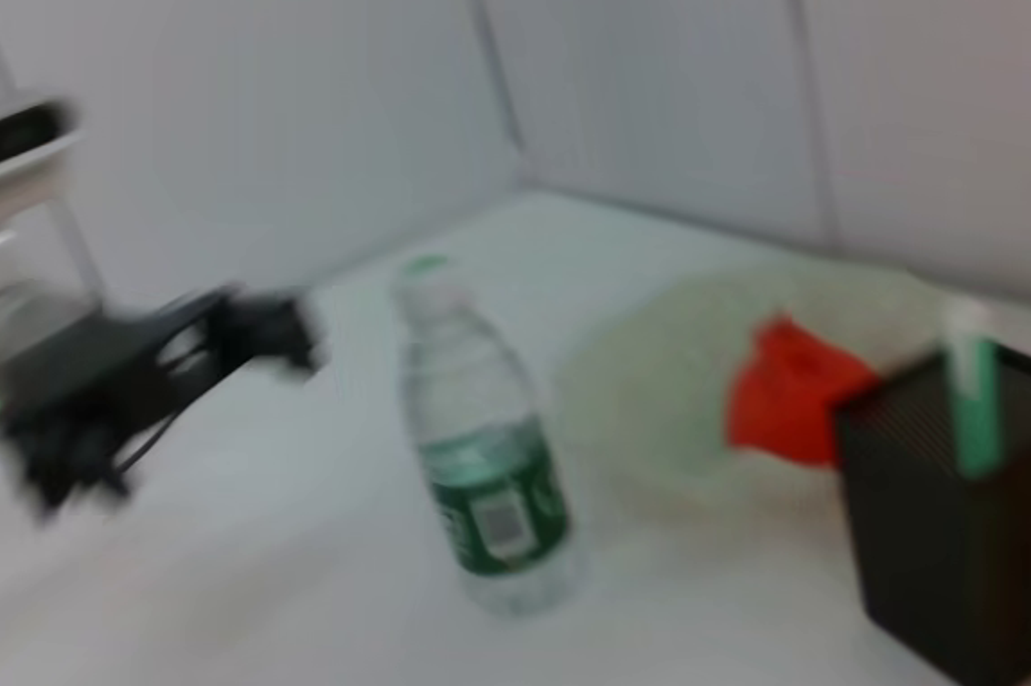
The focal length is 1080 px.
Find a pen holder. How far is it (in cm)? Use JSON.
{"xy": [986, 571], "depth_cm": 37.7}
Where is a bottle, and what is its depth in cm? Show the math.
Pixel: (467, 390)
Opposite edges: (421, 258), (538, 609)
Apparent span = √((538 - 421)² + (609 - 258)²) = 370 px
Actual span ≈ 17.8 cm
Distance = focal length · actual span / apparent span = 1080 · 17.8 / 370 = 52.0 cm
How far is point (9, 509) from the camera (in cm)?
76.7
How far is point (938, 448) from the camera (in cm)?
40.5
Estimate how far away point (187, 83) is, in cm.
91.5
